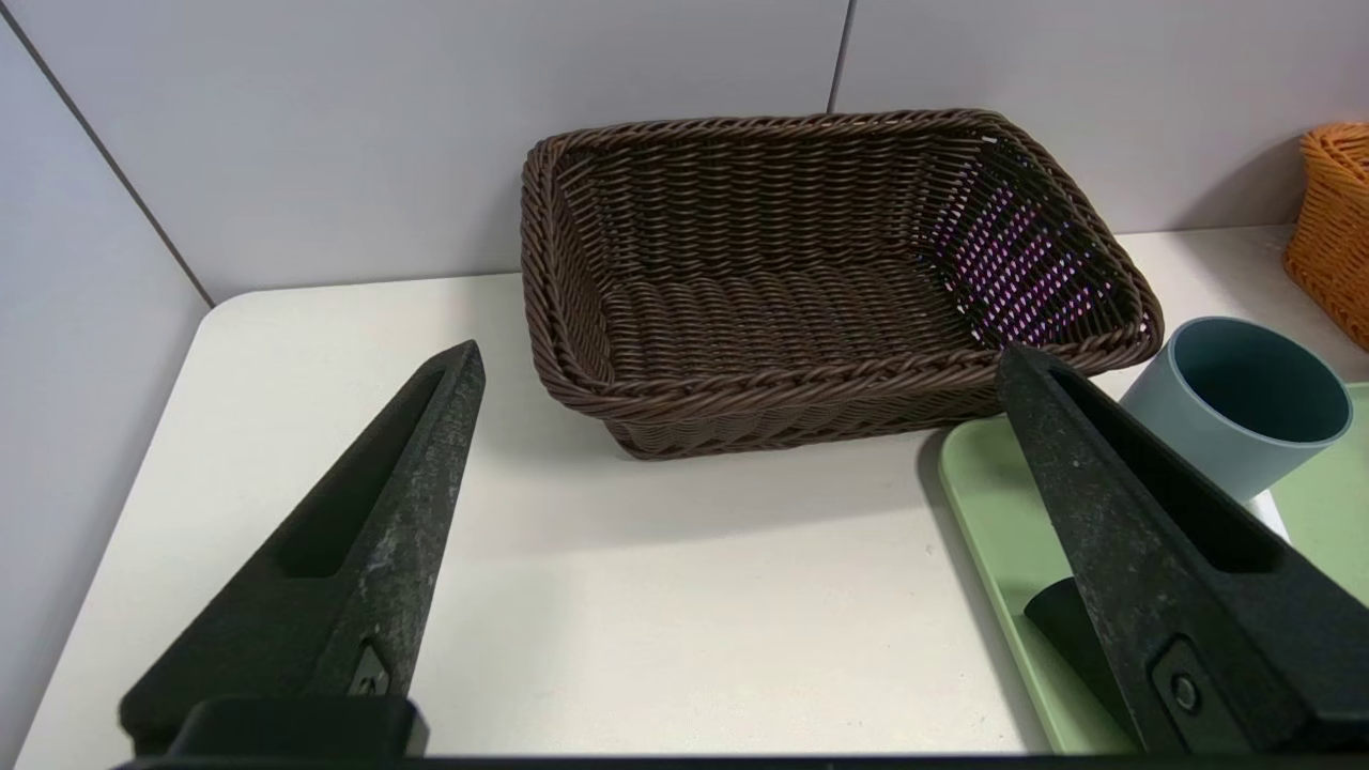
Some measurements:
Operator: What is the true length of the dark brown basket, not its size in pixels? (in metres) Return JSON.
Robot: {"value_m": 0.301}
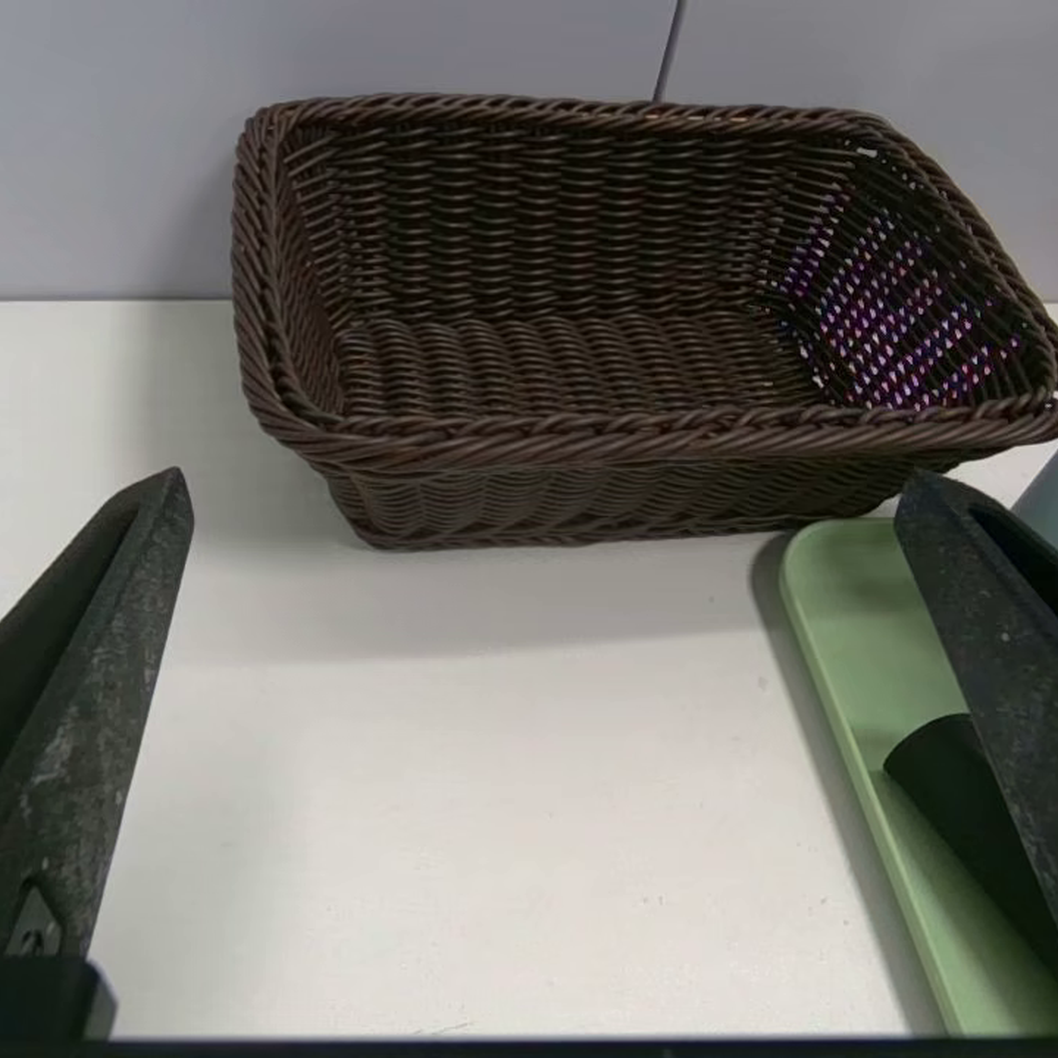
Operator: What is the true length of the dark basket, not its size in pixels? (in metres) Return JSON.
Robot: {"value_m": 0.297}
